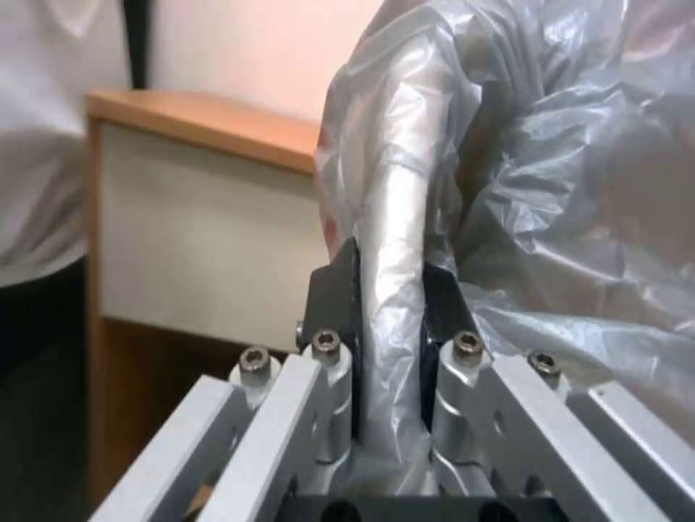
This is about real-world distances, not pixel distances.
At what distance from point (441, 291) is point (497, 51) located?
0.071 meters

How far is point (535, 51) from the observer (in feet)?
0.467

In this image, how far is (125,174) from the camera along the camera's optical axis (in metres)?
0.312

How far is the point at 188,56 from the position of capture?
58.7cm

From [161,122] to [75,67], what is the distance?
6.76 inches

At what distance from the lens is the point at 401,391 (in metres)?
0.095

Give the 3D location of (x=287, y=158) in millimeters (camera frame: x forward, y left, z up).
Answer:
(305, 52, 66)

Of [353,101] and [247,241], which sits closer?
[353,101]

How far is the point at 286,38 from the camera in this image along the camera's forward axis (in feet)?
1.946

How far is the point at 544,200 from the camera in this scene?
0.157 m

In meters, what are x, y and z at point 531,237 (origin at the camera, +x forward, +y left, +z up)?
(0.159, -0.083, 0.008)

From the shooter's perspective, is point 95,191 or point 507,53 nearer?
point 507,53

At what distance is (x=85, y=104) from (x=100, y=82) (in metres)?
0.165

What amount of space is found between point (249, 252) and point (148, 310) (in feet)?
0.366

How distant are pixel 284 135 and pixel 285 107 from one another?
10.62 inches

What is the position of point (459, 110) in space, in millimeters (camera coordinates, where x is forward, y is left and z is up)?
(125, -40, 40)

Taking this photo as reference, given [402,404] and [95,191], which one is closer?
[402,404]

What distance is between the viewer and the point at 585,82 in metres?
0.151

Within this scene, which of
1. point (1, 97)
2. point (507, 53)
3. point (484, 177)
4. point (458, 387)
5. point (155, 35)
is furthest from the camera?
point (155, 35)

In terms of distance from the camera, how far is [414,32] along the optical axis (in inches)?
4.73

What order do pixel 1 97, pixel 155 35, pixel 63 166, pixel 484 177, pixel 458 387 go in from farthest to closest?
pixel 155 35
pixel 63 166
pixel 1 97
pixel 484 177
pixel 458 387

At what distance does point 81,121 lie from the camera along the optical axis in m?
0.370
